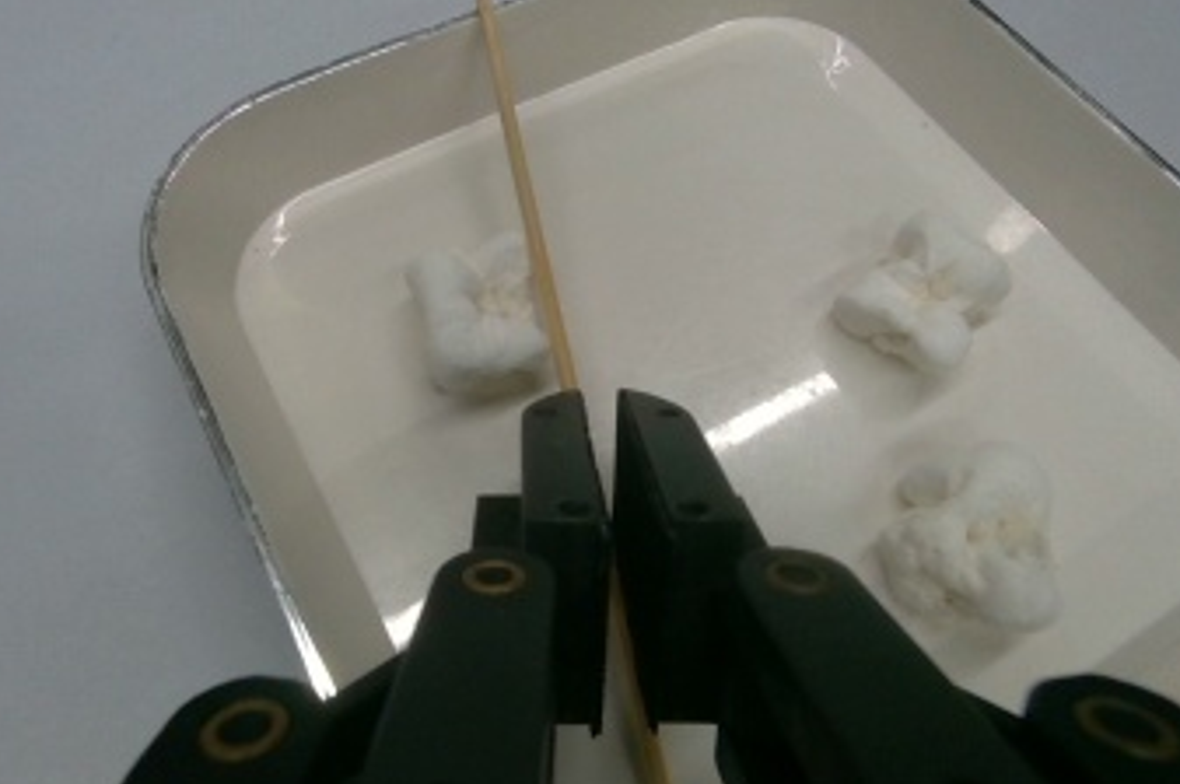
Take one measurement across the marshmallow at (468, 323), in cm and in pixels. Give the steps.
True span ≈ 1.7 cm
Opposite edges: (425, 333), (534, 308)
Span in the image = √((534 − 425)² + (333 − 308)²) = 112 px
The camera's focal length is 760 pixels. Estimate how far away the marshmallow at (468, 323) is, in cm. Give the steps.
Distance = focal length × true span / span in the image = 760 × 1.7 / 112 = 11.5 cm
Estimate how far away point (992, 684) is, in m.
0.10
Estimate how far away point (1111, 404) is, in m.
0.12
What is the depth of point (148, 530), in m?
0.11
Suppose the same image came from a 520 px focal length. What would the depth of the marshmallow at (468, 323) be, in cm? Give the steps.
Distance = focal length × true span / span in the image = 520 × 1.7 / 112 = 7.9 cm
